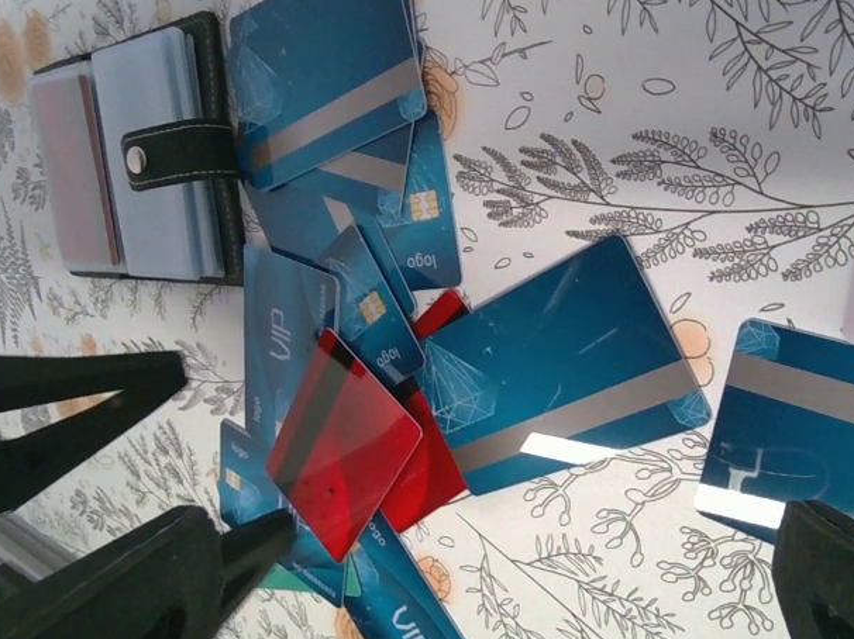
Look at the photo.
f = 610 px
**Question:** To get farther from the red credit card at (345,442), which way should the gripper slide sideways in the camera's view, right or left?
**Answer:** right

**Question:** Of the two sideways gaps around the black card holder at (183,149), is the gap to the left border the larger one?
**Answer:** no

